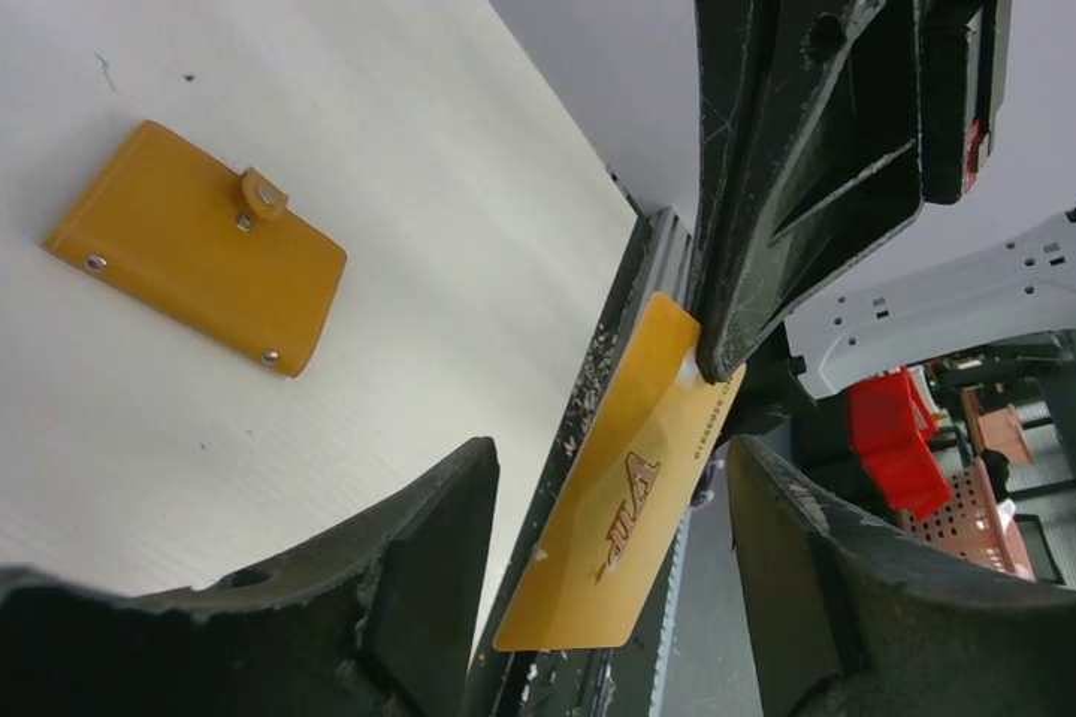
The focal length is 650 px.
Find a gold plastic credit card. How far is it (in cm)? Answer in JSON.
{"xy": [592, 568], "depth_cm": 15.1}
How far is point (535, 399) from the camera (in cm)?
45.4
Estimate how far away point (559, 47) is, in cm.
66.9
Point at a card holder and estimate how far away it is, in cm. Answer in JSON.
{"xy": [178, 230], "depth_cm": 27.3}
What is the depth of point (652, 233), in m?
0.740
